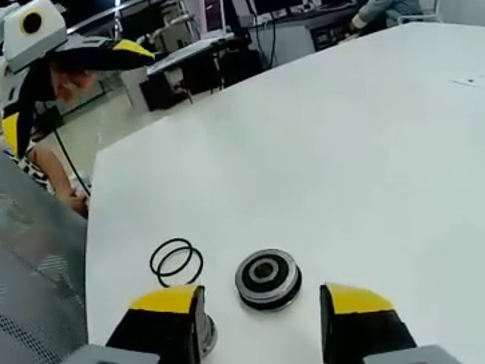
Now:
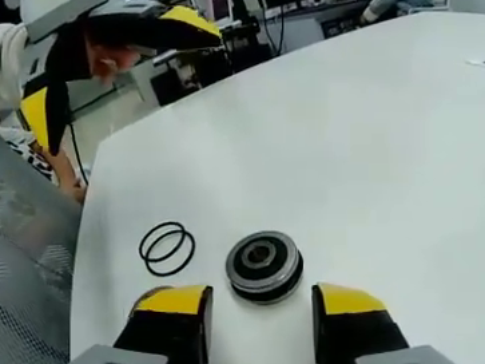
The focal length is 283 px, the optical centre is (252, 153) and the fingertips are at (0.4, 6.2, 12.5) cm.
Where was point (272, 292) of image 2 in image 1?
[275, 302]
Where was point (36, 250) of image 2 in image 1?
[35, 259]
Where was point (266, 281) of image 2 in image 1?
[270, 293]
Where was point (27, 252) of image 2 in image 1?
[26, 261]
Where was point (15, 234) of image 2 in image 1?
[13, 243]
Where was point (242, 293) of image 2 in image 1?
[249, 303]
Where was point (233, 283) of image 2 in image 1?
[241, 294]
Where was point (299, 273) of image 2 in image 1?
[299, 286]
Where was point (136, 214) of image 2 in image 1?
[141, 230]
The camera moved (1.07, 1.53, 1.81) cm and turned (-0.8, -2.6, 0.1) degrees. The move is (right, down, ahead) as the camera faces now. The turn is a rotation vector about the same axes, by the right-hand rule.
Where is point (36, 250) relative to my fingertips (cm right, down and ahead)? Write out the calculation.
In image 1: (35, 259)
Lens distortion: too large to triangulate
Estimated depth ≈ 21.2 cm
Right of the camera ≈ -21.9 cm
Down from the camera ≈ 9.9 cm
Offset = (right, down, depth) - fingertips = (-21.9, 9.9, 21.2) - (0.4, 6.2, 12.5) = (-22.3, 3.7, 8.7) cm
Between the fingers? no
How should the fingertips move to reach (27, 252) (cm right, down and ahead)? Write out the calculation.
In image 1: (26, 261)
Lens distortion: too large to triangulate
Estimated depth ≈ 20.0 cm
Right of the camera ≈ -22.2 cm
Down from the camera ≈ 9.7 cm
Offset = (right, down, depth) - fingertips = (-22.2, 9.7, 20.0) - (0.4, 6.2, 12.5) = (-22.6, 3.5, 7.5) cm
Between the fingers? no
